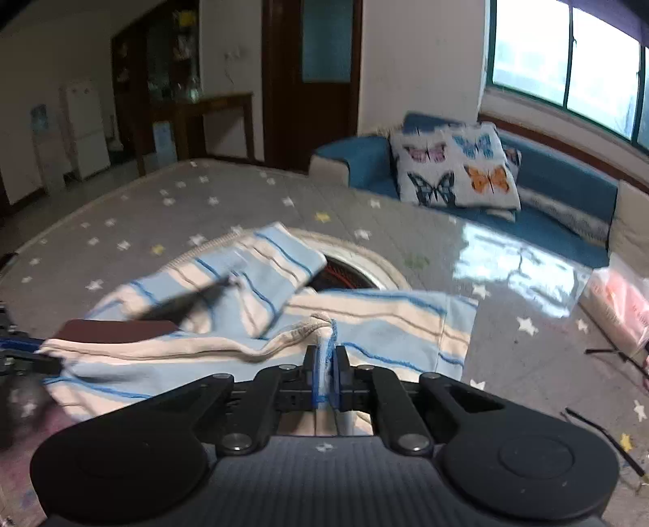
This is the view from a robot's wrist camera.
Operator: Estimate how far from the lens pixel (326, 54) is. A rough figure will do.
Robot: Roughly 2.0 m from the viewpoint.
Operator: Estimate, in the real 3D scene, the distance from the blue sofa at (568, 182) to pixel (562, 295). A rough figure will do.
Robot: Best guess: 1.4 m.
Operator: Assess if pixel (175, 46) is at a larger distance from the camera than pixel (172, 180). (Y/N)
Robot: Y
Operator: Farther one, the blue sofa at (568, 182) or pixel (562, 295)?
Robot: Probably the blue sofa at (568, 182).
